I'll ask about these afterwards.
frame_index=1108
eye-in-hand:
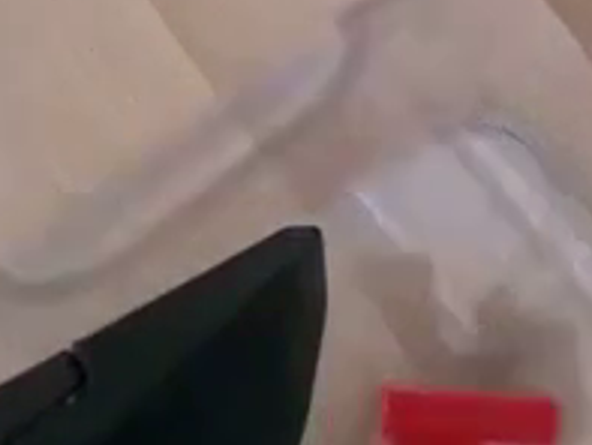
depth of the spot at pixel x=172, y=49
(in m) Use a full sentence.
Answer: The camera sees the spot at pixel x=172, y=49 at a depth of 0.284 m.
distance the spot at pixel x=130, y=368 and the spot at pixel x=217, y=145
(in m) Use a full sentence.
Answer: The direct distance between the spot at pixel x=130, y=368 and the spot at pixel x=217, y=145 works out to 0.205 m.
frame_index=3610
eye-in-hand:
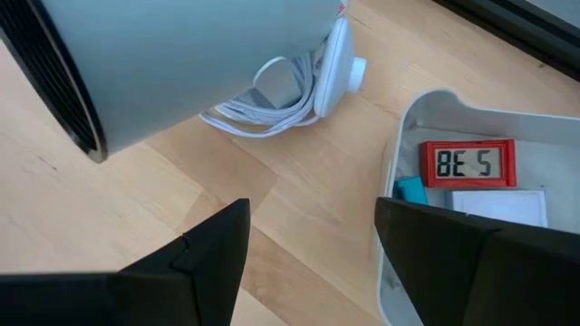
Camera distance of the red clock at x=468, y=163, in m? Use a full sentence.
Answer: The red clock at x=468, y=163 is at a depth of 0.218 m.
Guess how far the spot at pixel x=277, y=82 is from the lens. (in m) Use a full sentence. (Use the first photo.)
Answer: Along the camera's viewing axis, the spot at pixel x=277, y=82 is 0.281 m out.
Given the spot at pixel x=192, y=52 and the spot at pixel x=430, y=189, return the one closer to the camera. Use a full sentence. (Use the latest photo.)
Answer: In the comparison between the spot at pixel x=192, y=52 and the spot at pixel x=430, y=189, the closer to the camera is the spot at pixel x=192, y=52.
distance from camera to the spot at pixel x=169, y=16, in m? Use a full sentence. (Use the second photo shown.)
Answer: The depth at the spot at pixel x=169, y=16 is 0.095 m.
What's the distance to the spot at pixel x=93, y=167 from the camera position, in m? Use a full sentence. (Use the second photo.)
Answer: The z-distance from the camera to the spot at pixel x=93, y=167 is 0.274 m.
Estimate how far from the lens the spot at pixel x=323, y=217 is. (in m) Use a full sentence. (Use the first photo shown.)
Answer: Relative to the camera, the spot at pixel x=323, y=217 sits at a depth of 0.277 m.
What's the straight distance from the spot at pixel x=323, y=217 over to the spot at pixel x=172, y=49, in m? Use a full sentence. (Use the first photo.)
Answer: A string stretched from the spot at pixel x=323, y=217 to the spot at pixel x=172, y=49 would measure 0.063 m.
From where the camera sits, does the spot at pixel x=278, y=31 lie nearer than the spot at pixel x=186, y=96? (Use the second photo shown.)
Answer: no
